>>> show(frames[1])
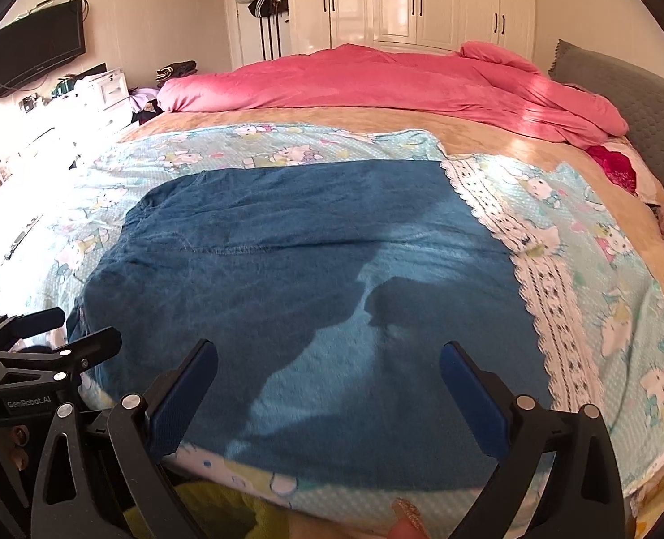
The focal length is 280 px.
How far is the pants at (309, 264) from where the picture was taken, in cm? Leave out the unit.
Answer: 23.4
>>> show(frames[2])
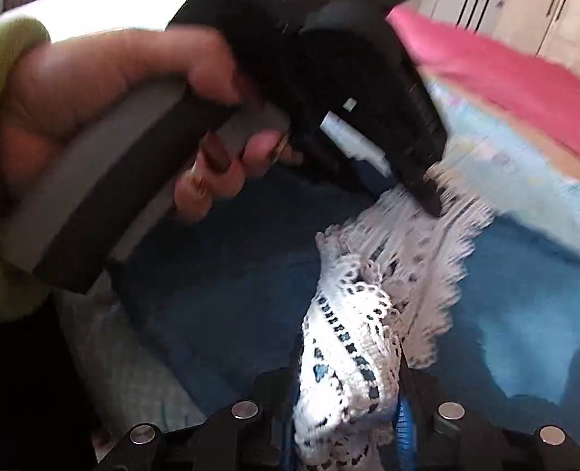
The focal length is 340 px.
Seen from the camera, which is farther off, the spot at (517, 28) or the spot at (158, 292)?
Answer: spot at (517, 28)
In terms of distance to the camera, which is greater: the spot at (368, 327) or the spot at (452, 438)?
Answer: spot at (368, 327)
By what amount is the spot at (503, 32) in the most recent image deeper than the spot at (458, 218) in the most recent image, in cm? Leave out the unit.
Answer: 174.0
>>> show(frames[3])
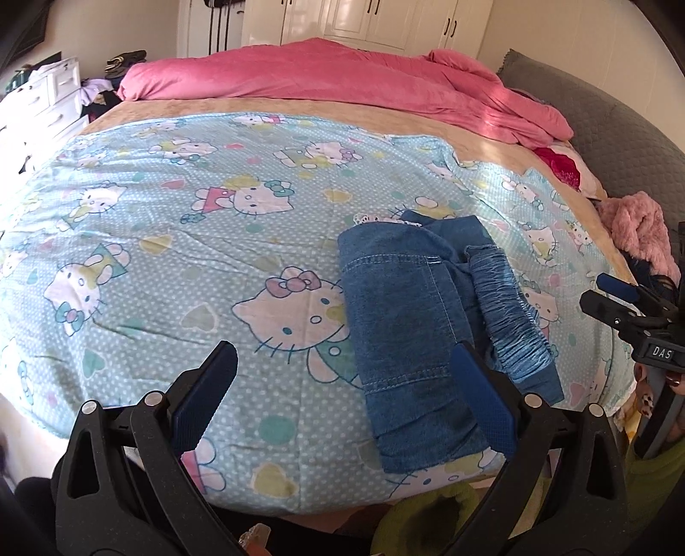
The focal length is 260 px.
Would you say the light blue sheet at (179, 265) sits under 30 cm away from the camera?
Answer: yep
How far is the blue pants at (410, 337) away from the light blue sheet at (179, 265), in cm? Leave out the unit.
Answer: 20.3
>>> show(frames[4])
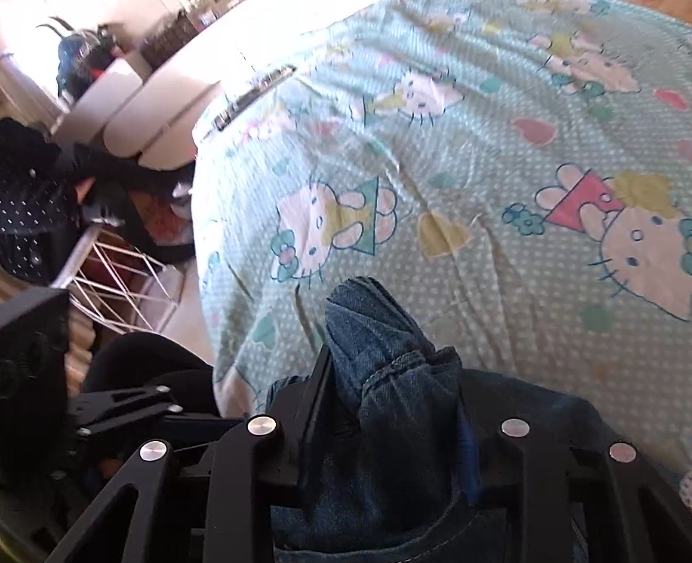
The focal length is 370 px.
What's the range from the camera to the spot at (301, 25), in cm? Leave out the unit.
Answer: 110.4
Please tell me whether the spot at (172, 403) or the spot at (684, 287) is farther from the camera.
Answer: spot at (172, 403)
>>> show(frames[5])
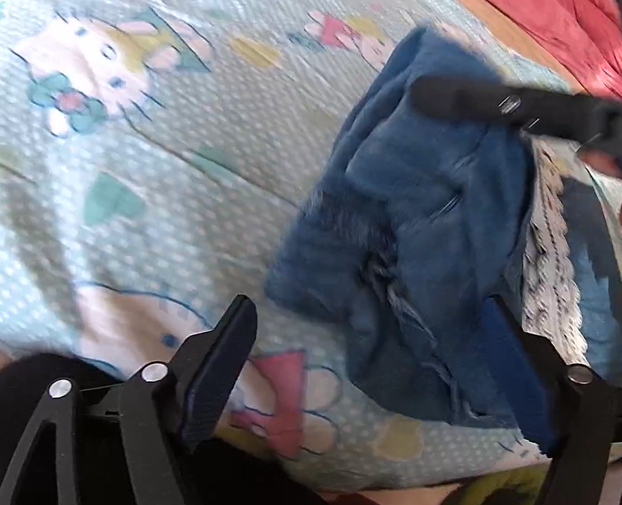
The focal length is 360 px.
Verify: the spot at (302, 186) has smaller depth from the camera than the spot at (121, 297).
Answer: nope
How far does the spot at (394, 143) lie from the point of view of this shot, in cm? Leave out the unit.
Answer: 11.8
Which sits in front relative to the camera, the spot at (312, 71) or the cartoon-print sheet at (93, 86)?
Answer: cartoon-print sheet at (93, 86)
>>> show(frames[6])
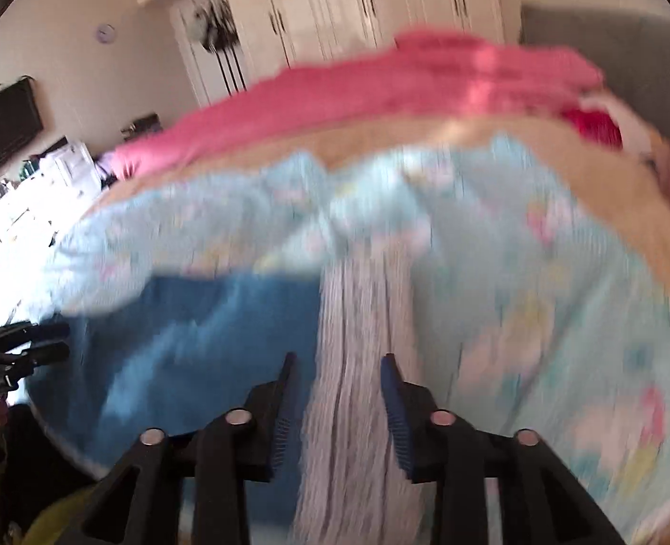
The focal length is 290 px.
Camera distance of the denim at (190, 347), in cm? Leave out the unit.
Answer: 22.9
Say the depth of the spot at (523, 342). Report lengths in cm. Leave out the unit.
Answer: 17.3
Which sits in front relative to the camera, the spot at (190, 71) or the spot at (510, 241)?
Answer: spot at (510, 241)
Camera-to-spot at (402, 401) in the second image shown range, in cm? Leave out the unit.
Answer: 8.0
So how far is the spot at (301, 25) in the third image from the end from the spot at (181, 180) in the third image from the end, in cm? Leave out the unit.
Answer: 71.1
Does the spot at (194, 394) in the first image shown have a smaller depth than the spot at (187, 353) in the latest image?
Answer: yep
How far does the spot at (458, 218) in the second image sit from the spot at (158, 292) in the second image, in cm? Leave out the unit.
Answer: 17.0
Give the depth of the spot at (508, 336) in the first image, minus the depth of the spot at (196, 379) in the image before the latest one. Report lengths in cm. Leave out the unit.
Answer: 9.8
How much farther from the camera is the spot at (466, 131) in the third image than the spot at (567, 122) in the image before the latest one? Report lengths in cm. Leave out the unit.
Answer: 64.1
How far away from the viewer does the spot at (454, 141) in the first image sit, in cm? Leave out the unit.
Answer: 49.6
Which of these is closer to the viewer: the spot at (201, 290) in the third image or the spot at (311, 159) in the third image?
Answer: spot at (201, 290) in the third image
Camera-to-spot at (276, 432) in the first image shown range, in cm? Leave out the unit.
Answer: 14.8
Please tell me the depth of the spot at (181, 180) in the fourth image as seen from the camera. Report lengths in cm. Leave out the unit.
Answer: 105.1
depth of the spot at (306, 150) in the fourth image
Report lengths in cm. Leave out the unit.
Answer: 34.3
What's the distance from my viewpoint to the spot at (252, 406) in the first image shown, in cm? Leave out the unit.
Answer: 15.8
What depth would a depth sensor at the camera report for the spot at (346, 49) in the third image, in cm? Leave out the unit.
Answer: 80.6
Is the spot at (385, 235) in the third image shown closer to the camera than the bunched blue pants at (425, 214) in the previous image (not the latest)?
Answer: nope
